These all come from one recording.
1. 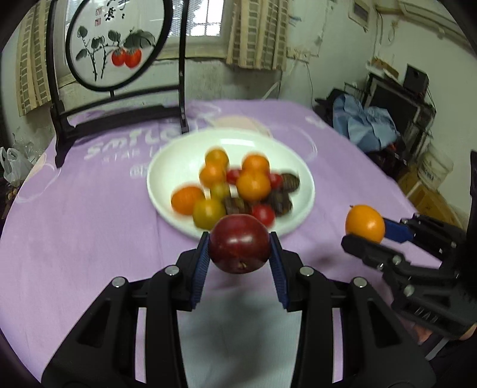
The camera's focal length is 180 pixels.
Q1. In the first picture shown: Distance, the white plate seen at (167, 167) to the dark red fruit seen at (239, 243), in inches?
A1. 8.9 inches.

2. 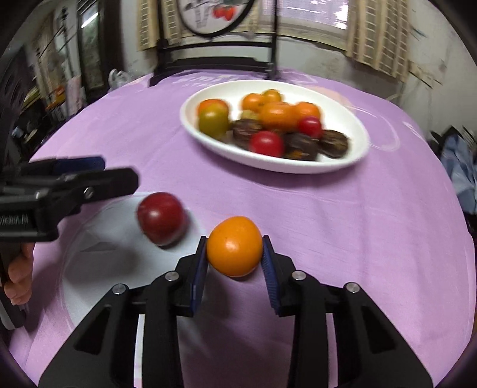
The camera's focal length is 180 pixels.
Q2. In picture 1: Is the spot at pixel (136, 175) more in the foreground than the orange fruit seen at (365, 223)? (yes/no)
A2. No.

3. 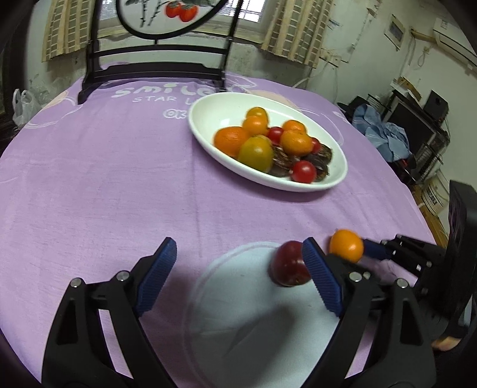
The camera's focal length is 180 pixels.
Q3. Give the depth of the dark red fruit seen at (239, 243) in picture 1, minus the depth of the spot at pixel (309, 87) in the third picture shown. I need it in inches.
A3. -37.0 inches.

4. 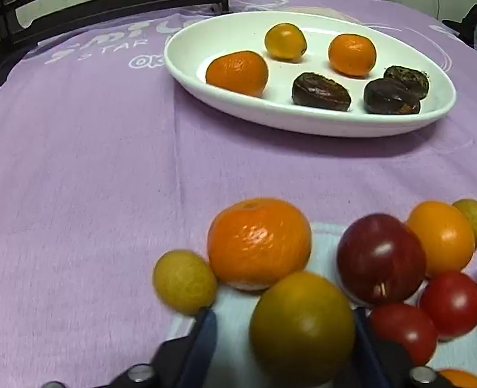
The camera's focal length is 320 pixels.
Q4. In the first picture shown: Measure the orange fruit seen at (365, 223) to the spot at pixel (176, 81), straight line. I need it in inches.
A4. 41.5 inches.

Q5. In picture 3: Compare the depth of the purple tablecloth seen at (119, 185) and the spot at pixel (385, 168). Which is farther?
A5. The spot at pixel (385, 168).

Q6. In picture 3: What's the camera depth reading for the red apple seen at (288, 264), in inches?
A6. 5.1 inches.

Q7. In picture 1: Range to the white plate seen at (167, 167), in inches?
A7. 11.0 inches.

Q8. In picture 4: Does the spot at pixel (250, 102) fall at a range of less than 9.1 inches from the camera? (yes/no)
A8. Yes.

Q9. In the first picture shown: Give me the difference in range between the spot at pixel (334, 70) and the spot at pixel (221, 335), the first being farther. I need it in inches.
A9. 35.1 inches.

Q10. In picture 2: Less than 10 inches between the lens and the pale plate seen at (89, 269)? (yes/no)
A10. Yes.

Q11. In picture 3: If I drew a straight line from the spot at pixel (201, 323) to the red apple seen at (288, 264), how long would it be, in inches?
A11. 3.2 inches.

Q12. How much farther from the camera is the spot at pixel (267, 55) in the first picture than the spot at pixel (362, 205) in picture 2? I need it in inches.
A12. 23.5 inches.

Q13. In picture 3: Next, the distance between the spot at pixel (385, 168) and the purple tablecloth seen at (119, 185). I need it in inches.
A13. 21.8 inches.

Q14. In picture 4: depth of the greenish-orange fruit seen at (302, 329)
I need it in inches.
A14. 3.4 inches.

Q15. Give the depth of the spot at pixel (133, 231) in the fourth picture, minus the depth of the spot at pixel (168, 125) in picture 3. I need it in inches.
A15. -3.7 inches.

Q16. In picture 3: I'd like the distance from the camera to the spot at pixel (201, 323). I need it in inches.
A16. 4.2 inches.

